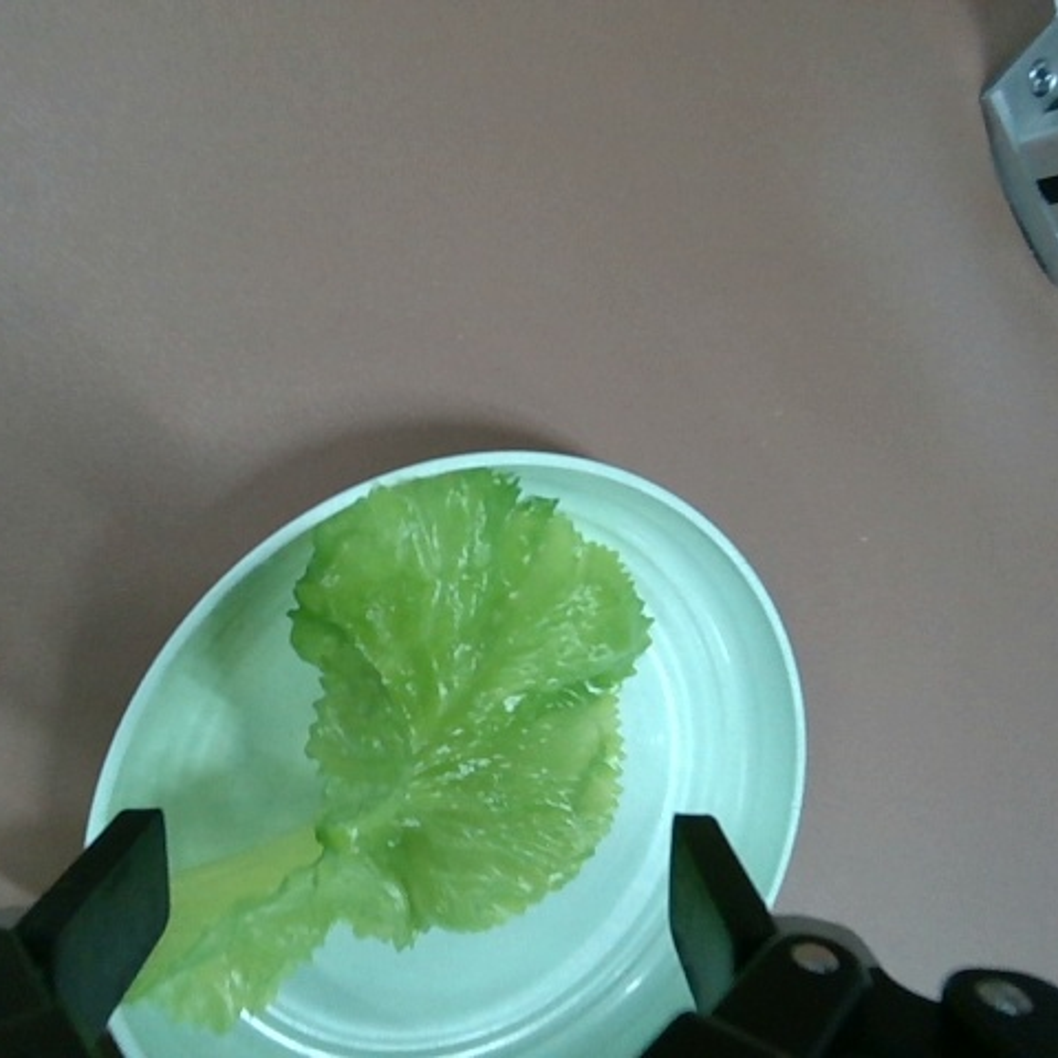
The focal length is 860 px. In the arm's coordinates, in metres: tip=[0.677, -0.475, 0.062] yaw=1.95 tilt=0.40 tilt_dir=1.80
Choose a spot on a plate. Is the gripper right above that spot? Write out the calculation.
Plate: at (569, 979)
Going straight down, the gripper lands at: (354, 769)
Offset right in the image ≈ 0.066 m
Offset up in the image ≈ -0.086 m
Image right, in the arm's axes = (cos(yaw), sin(yaw)) = (cos(1.95), sin(1.95)) = (-0.370, 0.929)
Image up, in the arm's axes = (-sin(yaw), cos(yaw)) = (-0.929, -0.370)
Move = offset right · image right + offset up · image up = 0.066 · (-0.370, 0.929) + (-0.086) · (-0.929, -0.370) = (0.055, 0.093) m
New position = tip + move = (0.677, -0.475) + (0.055, 0.093) = (0.732, -0.382) m
Length of the move = √(0.055² + 0.093²) = 0.108 m
Lined up (within 0.02 m)? 0.108 ≥ 0.02, so no
